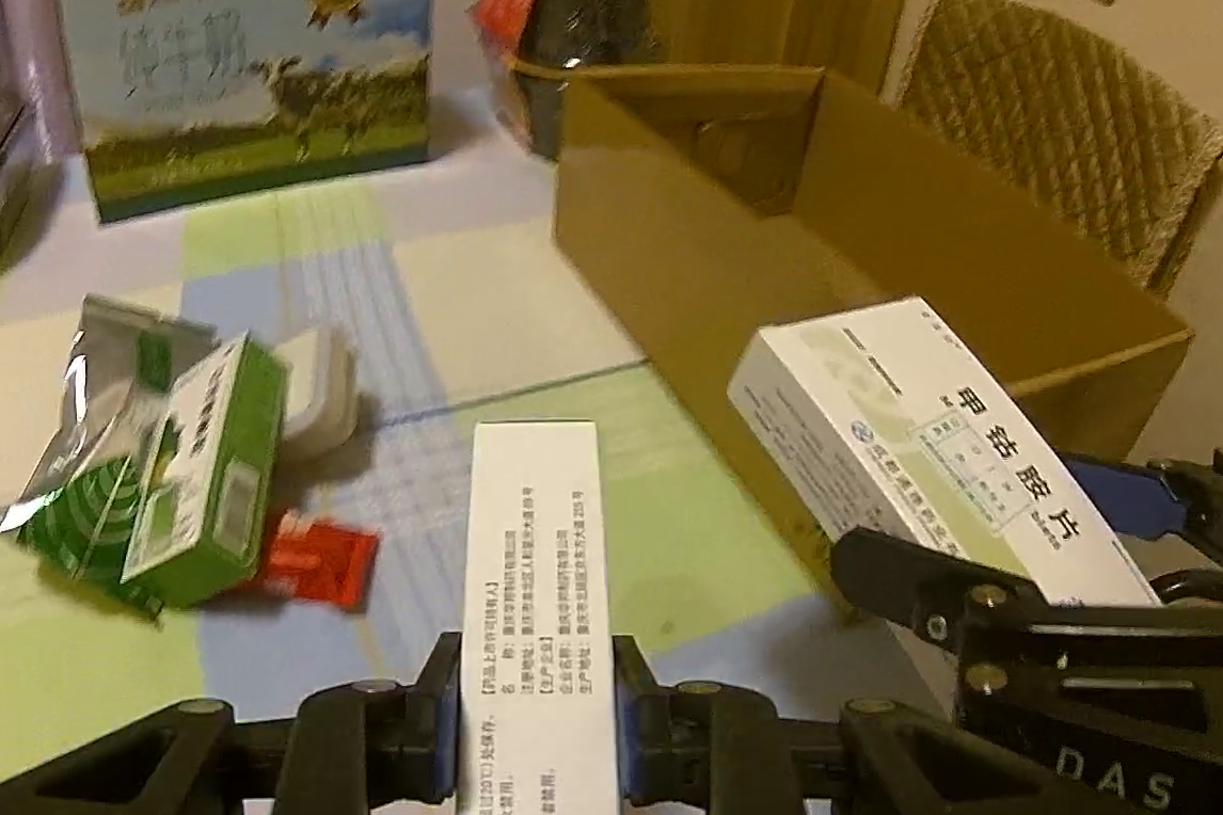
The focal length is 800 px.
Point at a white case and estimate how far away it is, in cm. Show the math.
Position in the image: (328, 400)
Edges: (311, 327), (324, 456)
Span in pixels = √((324 - 311)² + (456 - 327)²) = 130 px
Physical span ≈ 6.1 cm
Depth = focal length × physical span / span in pixels = 800 × 6.1 / 130 = 37.5 cm
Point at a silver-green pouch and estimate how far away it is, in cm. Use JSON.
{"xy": [98, 443], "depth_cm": 31.1}
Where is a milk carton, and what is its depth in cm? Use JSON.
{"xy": [258, 69], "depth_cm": 49.5}
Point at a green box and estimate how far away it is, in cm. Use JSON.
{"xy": [216, 475], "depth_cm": 29.3}
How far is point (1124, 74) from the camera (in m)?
0.577
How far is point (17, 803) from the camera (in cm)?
6.0
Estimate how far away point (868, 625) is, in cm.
32.5
